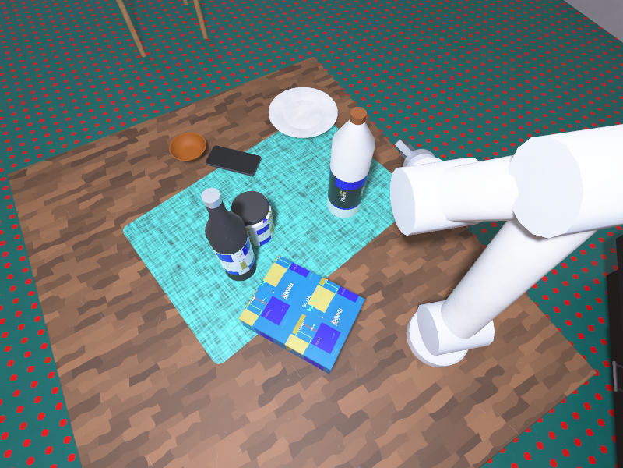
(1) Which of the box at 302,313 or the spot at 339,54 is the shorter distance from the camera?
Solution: the box at 302,313
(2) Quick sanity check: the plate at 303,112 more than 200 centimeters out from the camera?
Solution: no
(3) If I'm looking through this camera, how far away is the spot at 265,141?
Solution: 103.6 centimeters
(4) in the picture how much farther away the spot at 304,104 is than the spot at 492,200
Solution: 70.3 centimeters
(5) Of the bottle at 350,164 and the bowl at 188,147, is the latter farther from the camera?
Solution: yes
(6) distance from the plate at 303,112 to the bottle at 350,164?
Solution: 43.0 centimeters
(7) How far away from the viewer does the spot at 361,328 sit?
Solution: 79.2 centimeters
